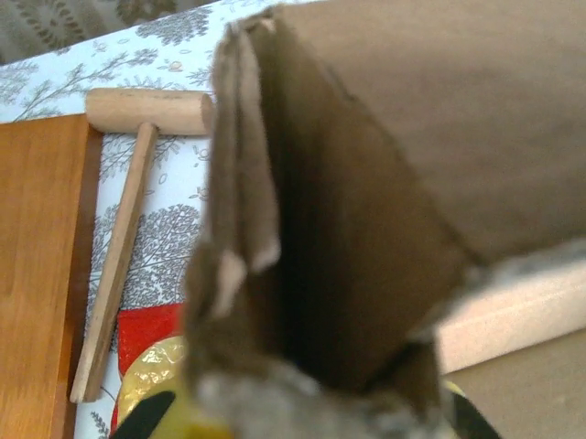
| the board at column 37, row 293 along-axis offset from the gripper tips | 7 cm |
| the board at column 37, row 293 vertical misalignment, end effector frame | down: 4 cm |
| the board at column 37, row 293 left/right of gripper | left |
